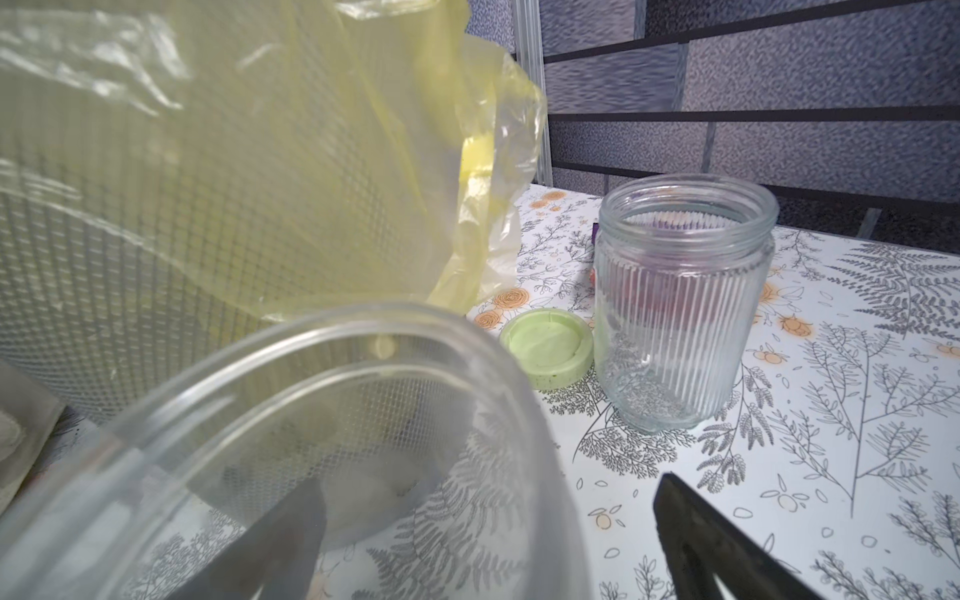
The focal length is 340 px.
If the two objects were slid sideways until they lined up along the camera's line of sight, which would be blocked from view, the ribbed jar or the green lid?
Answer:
The green lid.
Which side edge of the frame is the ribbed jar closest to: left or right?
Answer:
Right.
